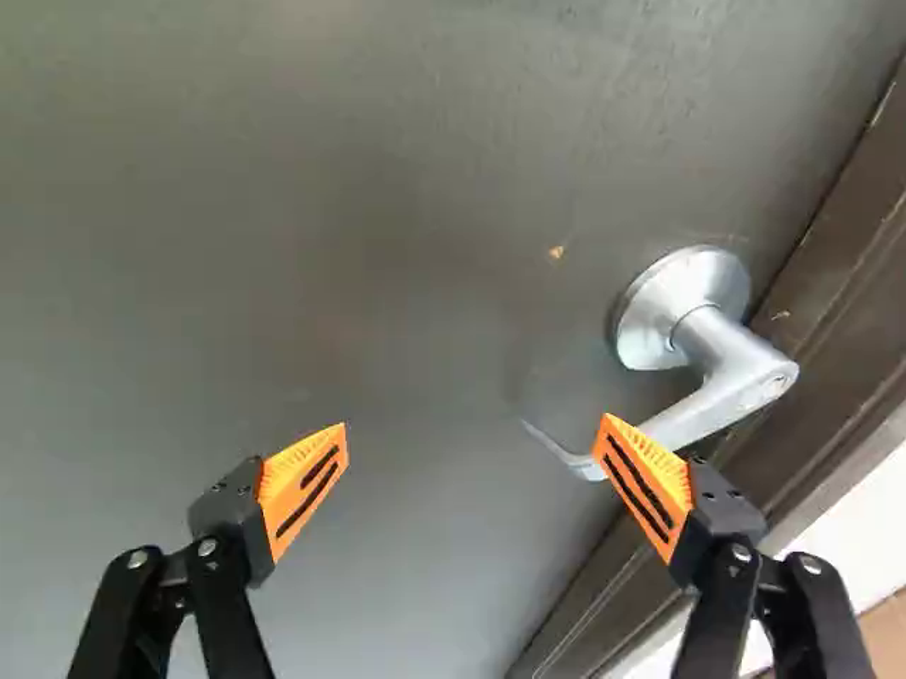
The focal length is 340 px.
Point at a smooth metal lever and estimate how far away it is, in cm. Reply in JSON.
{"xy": [677, 314], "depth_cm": 19.6}
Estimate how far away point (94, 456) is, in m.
0.195
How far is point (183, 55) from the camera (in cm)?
11.4
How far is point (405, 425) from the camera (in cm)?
22.8
